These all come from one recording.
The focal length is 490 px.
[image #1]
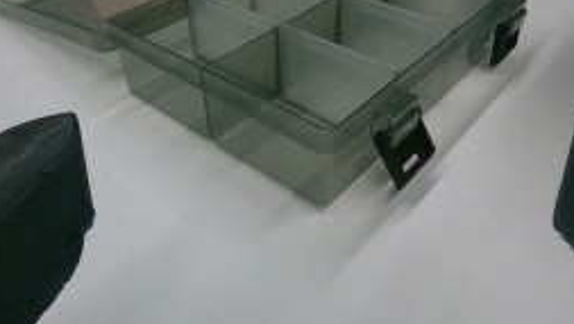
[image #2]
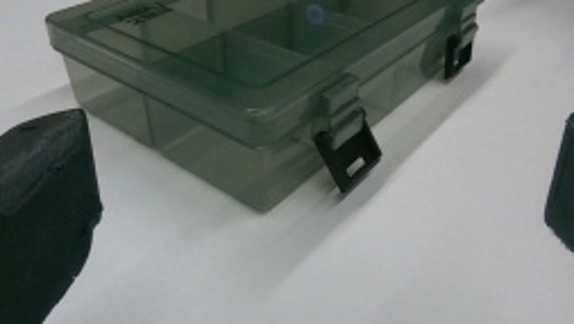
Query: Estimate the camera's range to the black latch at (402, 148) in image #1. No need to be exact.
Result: 19 cm.
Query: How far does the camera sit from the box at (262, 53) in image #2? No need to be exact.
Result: 21 cm.
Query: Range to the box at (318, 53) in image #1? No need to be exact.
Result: 22 cm.
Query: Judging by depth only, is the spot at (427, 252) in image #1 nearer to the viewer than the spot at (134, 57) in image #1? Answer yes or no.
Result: Yes.
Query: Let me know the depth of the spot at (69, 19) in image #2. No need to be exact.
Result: 22 cm.
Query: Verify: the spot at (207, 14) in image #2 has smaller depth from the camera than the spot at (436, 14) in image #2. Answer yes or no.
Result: No.
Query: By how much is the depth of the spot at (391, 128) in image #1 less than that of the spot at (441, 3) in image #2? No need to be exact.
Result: 5 cm.
